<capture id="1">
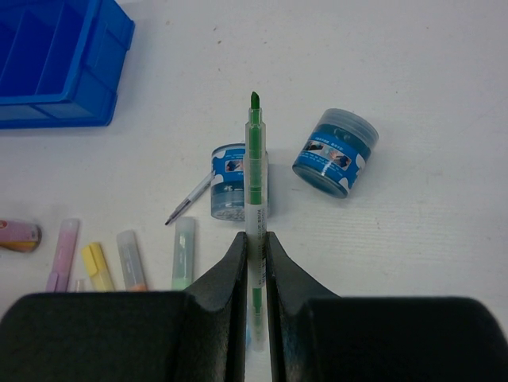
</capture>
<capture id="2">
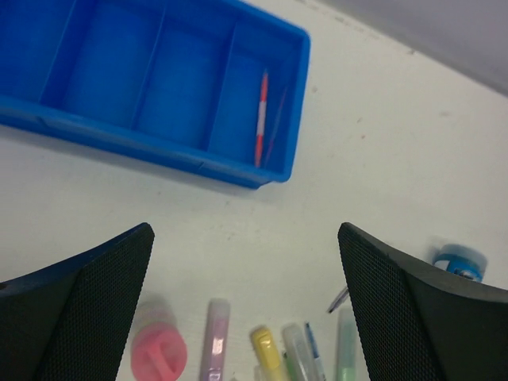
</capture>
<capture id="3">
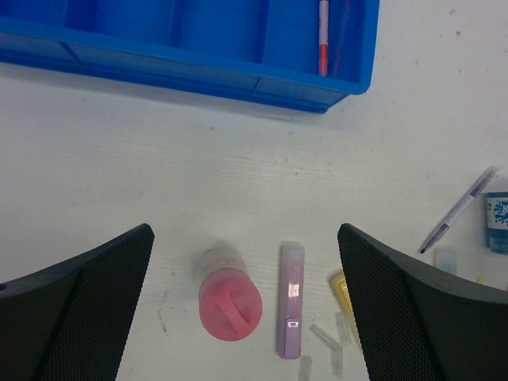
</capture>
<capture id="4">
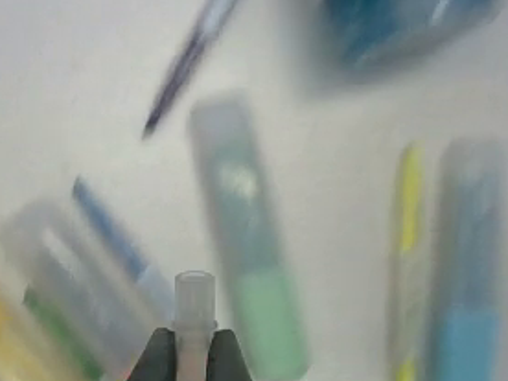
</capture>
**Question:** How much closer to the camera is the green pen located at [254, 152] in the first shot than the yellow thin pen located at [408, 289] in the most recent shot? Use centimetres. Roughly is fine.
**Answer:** 21 centimetres.

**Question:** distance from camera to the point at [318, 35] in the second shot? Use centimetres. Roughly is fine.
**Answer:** 49 centimetres.

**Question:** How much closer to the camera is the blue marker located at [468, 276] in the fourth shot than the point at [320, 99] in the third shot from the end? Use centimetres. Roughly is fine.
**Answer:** 13 centimetres.

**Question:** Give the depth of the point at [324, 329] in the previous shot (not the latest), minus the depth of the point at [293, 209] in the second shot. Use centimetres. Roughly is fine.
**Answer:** -9 centimetres.

